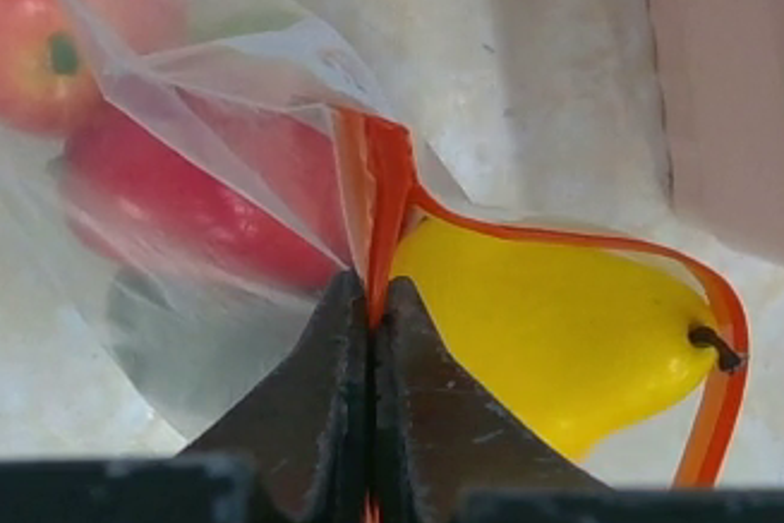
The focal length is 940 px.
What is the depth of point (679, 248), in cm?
46.9
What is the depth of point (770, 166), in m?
0.36
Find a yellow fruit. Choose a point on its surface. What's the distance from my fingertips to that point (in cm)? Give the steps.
Where the fingertips would meet: at (378, 302), depth ~ 14.9 cm
Yellow fruit: at (576, 334), depth ~ 22.2 cm
Forward = object depth - fingertip depth = 22.2 - 14.9 = 7.3 cm
Right of the fingertips ~ 4.8 cm
Down from the fingertips ~ 1.7 cm
Straight-line distance = sqrt(forward**2 + right**2 + down**2) = sqrt(7.3**2 + 4.8**2 + 1.7**2) = 8.9 cm
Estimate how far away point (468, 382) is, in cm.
10.1
